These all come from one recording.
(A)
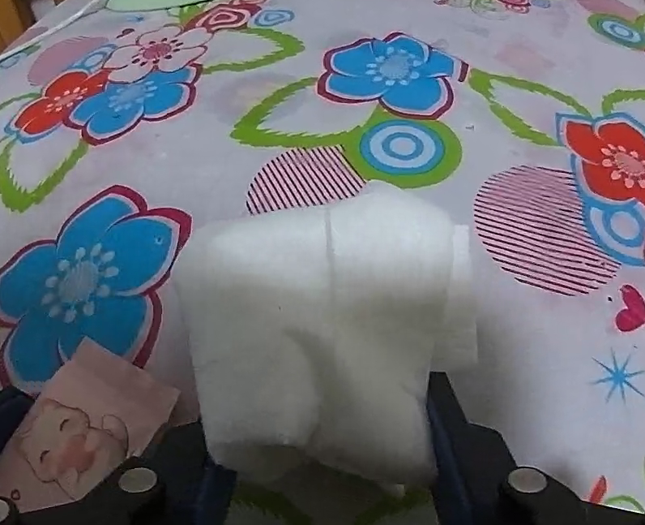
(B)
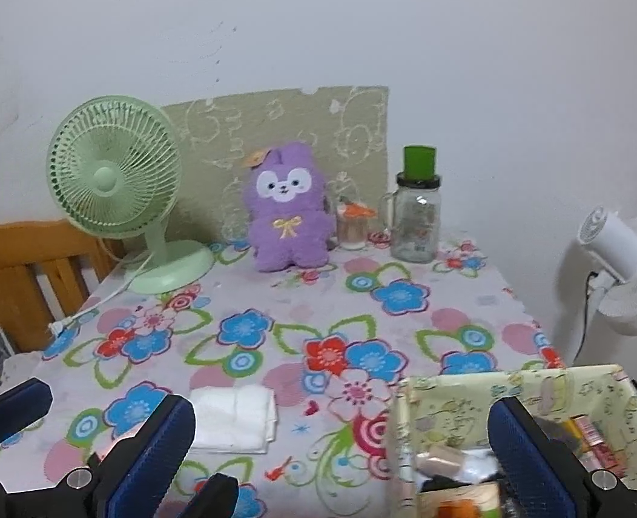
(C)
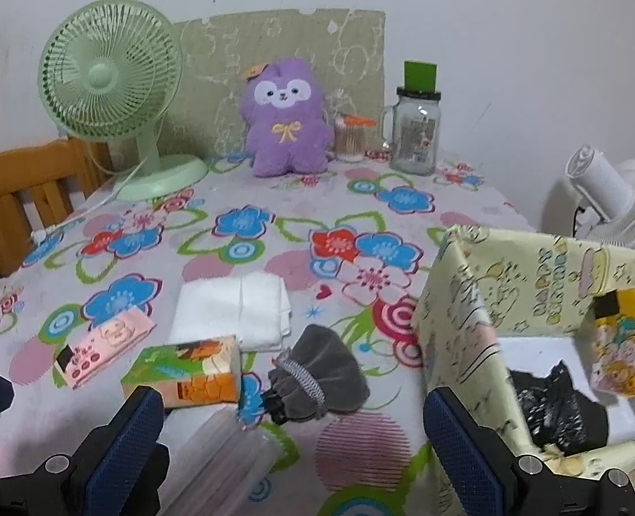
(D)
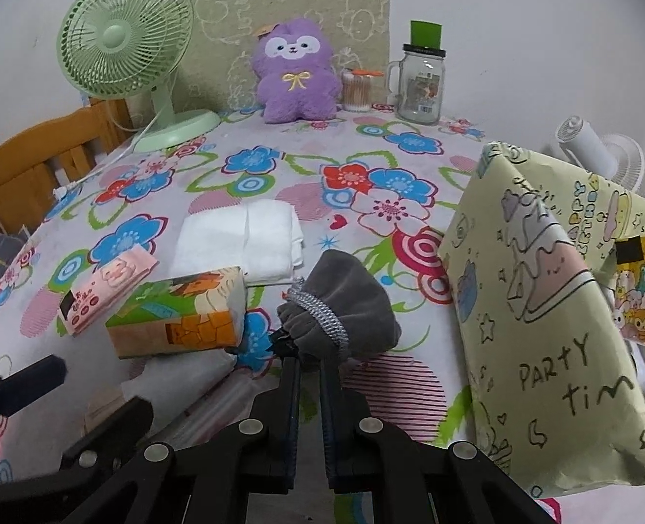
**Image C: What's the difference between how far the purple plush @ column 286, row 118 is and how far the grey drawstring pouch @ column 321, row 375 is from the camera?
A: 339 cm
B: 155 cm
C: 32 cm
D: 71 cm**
C

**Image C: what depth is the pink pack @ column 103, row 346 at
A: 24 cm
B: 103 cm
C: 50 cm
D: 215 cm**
A

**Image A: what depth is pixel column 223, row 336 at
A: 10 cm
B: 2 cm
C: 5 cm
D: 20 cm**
A

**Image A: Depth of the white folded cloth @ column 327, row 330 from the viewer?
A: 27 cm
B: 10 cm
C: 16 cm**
B

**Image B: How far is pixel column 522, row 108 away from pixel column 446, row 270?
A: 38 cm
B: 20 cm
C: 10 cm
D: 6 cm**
A

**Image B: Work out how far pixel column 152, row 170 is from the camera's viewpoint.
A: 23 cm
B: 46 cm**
B

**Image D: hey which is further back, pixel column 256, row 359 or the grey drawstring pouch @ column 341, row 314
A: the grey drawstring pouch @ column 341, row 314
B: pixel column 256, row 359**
B

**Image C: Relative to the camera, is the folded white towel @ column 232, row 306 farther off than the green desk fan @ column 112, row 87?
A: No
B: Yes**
A

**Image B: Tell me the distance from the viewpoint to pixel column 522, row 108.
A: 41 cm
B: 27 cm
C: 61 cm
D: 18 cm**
C

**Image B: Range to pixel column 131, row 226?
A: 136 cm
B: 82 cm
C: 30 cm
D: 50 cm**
D

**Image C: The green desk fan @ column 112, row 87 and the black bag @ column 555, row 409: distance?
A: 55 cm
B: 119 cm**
A

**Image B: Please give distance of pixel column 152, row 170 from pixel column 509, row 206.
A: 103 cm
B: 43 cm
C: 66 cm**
C

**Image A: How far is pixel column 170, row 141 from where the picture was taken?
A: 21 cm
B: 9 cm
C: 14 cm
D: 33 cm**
A

